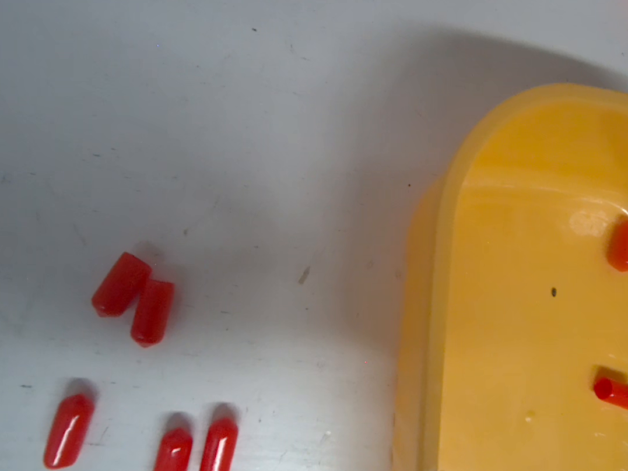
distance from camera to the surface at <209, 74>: 17.7 cm
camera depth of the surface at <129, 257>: 16.2 cm
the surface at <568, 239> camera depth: 18.1 cm
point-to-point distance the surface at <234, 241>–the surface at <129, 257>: 3.9 cm
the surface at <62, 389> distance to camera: 16.1 cm
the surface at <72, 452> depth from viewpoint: 15.2 cm
